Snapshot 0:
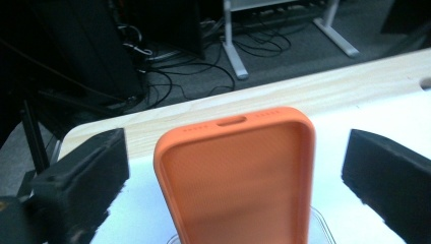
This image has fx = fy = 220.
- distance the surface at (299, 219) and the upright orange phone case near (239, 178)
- I'd say 5.1 centimeters.
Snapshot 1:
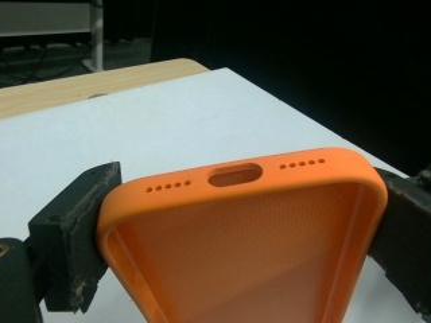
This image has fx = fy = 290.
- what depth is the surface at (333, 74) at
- Depth: 77.6 centimeters.
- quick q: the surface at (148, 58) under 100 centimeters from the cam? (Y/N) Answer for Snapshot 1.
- N
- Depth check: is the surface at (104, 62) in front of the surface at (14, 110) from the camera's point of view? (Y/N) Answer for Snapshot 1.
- N
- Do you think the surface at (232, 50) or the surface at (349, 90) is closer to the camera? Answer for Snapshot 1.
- The surface at (349, 90) is the nearer one.
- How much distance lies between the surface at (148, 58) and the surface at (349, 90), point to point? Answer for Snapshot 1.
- It's about 171.2 centimeters.
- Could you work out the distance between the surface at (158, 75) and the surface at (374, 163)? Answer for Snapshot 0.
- Looks like 150.5 centimeters.
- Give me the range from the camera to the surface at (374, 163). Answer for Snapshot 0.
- Close to 7.3 centimeters.
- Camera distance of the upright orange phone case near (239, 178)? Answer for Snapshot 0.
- It's about 11.3 centimeters away.
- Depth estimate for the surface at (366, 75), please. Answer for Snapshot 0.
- Looks like 34.8 centimeters.
